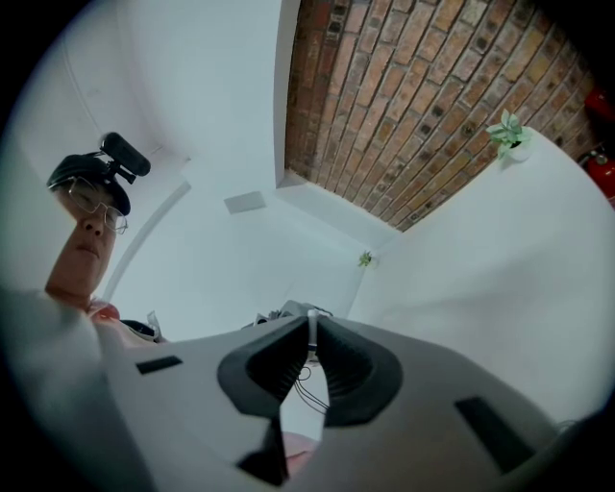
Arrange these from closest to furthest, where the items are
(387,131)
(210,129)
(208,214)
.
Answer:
(387,131), (210,129), (208,214)

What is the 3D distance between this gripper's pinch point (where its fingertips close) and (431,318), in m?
0.30

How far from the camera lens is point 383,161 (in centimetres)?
52.9

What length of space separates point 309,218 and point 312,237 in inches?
5.29

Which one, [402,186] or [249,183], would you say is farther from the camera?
[249,183]

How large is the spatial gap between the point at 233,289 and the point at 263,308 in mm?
194

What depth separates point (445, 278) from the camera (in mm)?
251

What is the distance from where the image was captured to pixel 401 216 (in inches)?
27.57

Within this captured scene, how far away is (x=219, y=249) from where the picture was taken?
0.76 metres

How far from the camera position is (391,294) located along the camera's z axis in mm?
421

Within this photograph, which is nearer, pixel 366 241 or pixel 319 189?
pixel 366 241

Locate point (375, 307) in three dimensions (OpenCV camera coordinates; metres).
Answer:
(0.218, 0.222, 0.471)

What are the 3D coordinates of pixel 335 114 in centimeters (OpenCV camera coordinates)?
(8.7, -51.4, 45.8)

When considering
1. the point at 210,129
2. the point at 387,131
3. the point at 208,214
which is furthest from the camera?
the point at 208,214

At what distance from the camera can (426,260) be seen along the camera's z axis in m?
0.34

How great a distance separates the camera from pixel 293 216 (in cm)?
83.7

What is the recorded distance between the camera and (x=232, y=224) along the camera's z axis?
0.83 m

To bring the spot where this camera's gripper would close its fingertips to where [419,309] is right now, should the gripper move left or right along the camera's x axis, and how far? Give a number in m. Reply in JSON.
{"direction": "right", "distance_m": 0.255}

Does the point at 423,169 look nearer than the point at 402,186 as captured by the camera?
Yes

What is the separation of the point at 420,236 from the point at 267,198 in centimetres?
78.3

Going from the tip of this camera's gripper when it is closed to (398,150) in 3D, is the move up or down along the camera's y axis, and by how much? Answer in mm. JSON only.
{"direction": "up", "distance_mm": 420}

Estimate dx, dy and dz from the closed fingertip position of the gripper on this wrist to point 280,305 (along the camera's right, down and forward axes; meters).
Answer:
(-0.166, 0.257, 0.593)

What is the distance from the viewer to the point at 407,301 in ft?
1.10

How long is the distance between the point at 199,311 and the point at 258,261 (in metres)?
0.43

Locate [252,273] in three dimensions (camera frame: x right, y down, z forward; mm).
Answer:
(-332, 156, 739)

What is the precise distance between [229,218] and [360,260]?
2.668 feet

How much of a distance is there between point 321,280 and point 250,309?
0.41 metres
